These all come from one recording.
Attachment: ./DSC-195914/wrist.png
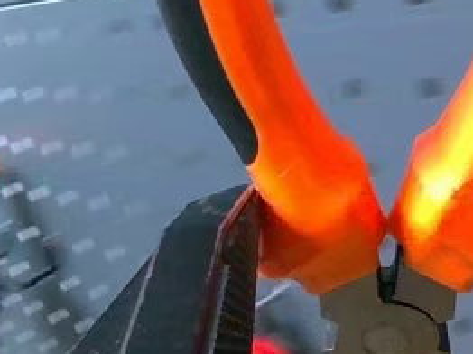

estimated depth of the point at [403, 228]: 0.095 metres
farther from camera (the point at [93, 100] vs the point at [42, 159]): the point at [42, 159]
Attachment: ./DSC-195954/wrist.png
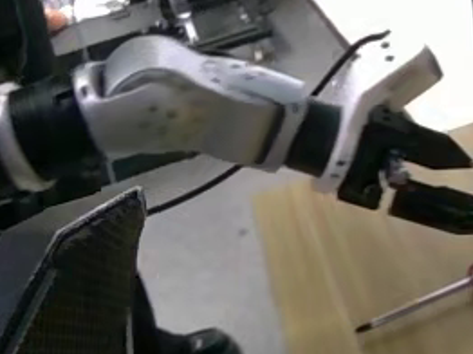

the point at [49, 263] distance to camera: 0.076 metres
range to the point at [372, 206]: 0.461 metres
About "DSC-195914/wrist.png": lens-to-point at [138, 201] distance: 0.322 metres
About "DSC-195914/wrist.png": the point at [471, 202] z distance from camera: 0.086 metres
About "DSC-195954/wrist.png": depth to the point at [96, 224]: 0.088 metres
